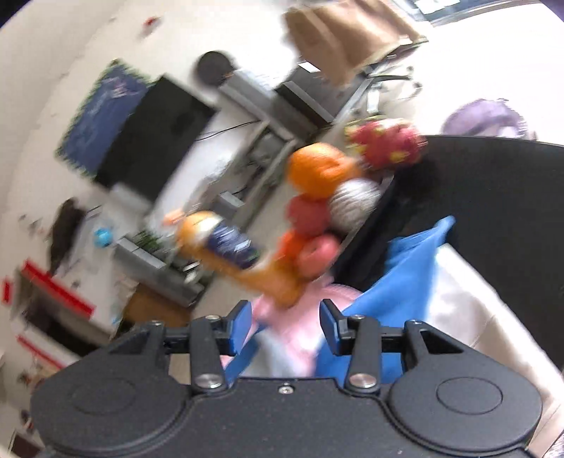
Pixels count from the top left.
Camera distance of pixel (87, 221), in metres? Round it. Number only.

1.87

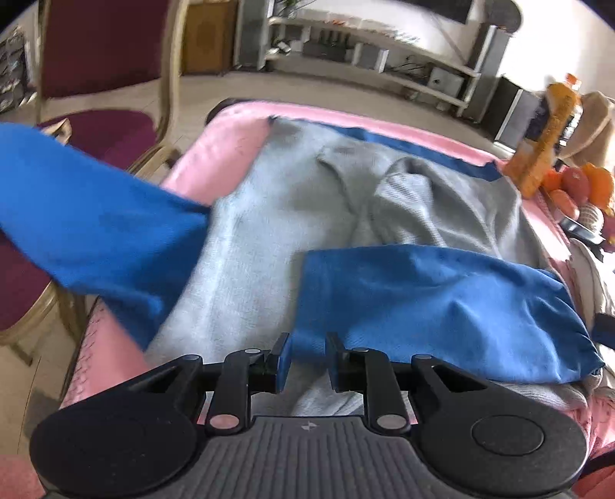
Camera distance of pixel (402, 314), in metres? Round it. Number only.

0.20

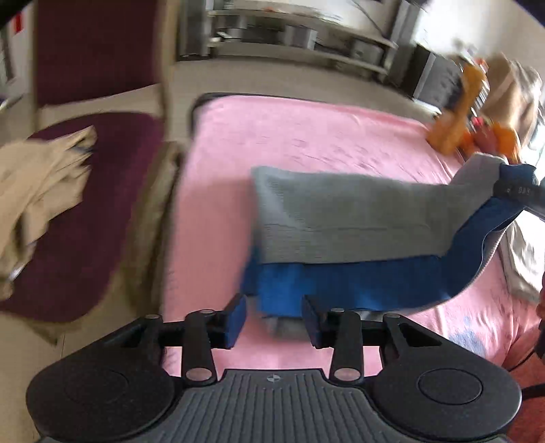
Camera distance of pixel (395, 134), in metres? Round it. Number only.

0.50

